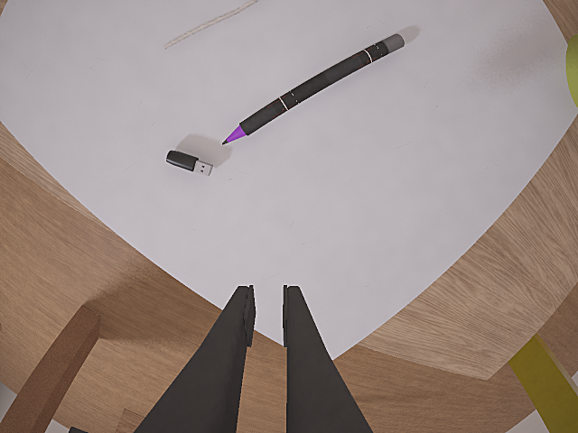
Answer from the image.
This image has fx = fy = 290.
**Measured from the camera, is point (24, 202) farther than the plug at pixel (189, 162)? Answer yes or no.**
Yes

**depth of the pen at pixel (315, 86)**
I'd estimate 17 centimetres.

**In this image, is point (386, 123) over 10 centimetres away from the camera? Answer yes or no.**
Yes

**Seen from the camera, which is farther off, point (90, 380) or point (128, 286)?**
It would be point (90, 380).

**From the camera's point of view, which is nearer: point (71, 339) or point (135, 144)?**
Point (135, 144) is nearer.

